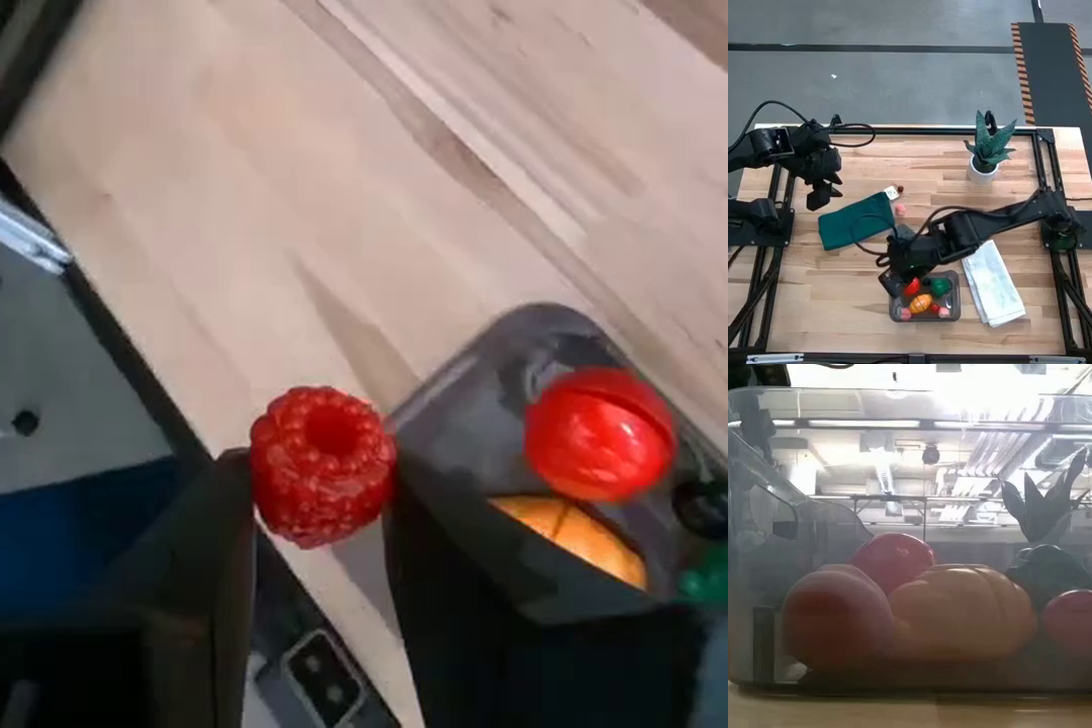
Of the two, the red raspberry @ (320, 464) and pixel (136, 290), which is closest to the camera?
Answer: red raspberry @ (320, 464)
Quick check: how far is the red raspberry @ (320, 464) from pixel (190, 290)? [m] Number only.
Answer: 0.328
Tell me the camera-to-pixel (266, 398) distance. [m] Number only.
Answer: 0.385
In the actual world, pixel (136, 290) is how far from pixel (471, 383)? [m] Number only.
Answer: 0.229
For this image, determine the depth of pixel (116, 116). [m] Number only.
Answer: 0.415
